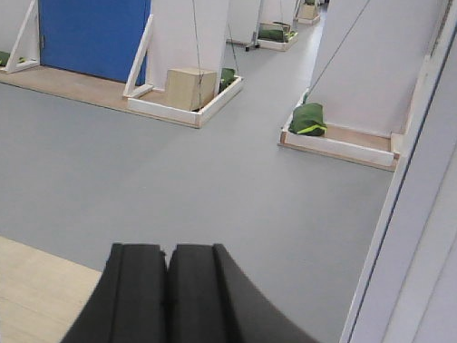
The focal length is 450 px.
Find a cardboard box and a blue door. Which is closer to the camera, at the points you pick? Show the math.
Cardboard box: at (190, 88), depth ~ 286.5 cm
Blue door: at (93, 14), depth ~ 344.7 cm
Compare the depths: 286.5 < 344.7
Answer: cardboard box
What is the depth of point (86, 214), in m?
1.86
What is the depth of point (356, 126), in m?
3.06
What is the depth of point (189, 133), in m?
2.79
